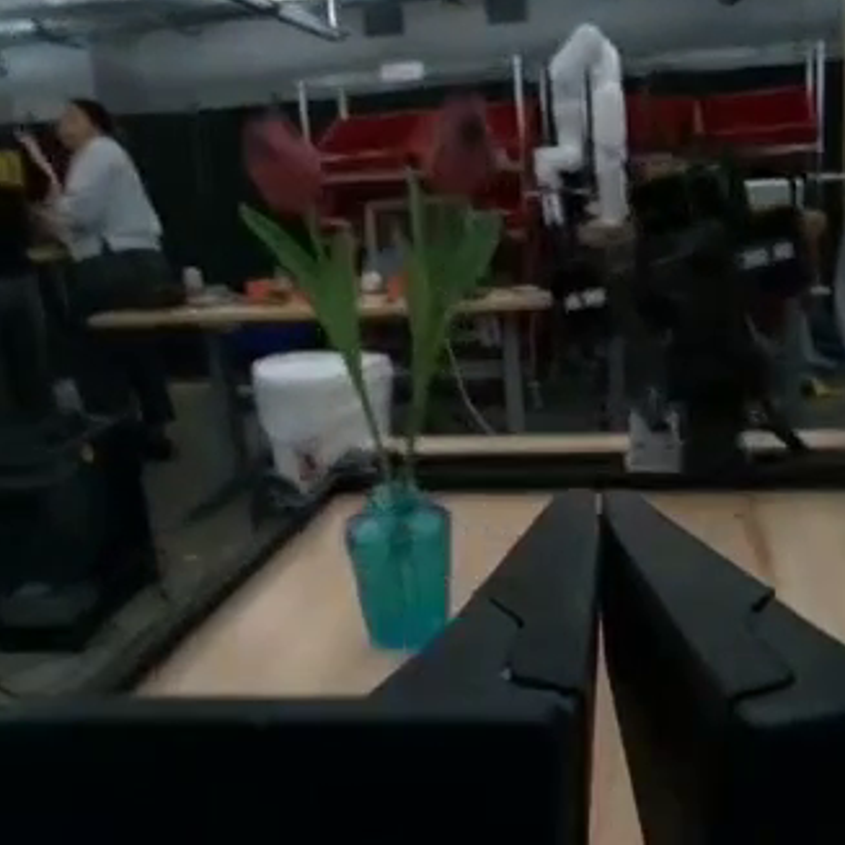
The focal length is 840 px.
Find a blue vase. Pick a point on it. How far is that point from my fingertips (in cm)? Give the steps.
Where the fingertips would meet: pixel (610, 534), depth ≈ 11.0 cm
Blue vase: pixel (399, 533), depth ≈ 51.8 cm
Ahead = object depth − fingertip depth = 51.8 − 11.0 = 40.8 cm
Right of the fingertips ≈ -9.2 cm
Down from the fingertips ≈ 7.1 cm
Total distance = √(ahead² + right² + down²) = √(40.8² + (-9.2)² + 7.1²) = 42.4 cm
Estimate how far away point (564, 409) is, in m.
3.726
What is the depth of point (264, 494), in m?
3.213
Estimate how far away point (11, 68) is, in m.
4.925
